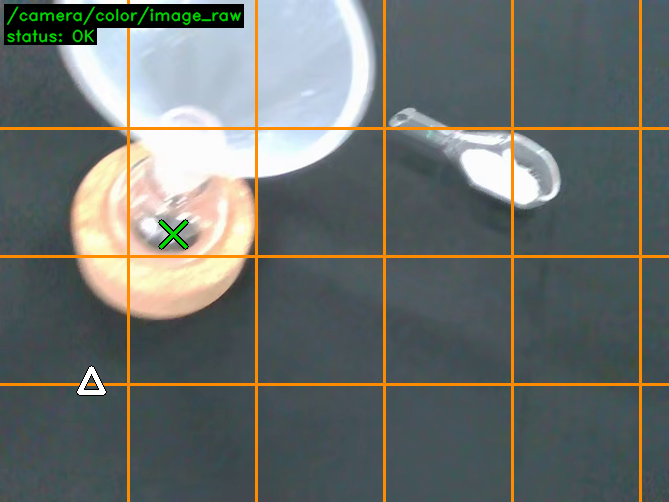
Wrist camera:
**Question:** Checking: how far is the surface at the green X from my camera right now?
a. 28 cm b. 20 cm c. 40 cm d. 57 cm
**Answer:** a.

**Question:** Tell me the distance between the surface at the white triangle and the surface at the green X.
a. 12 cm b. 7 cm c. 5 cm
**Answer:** b.

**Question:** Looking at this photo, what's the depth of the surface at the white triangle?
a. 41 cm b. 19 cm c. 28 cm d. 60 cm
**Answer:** c.

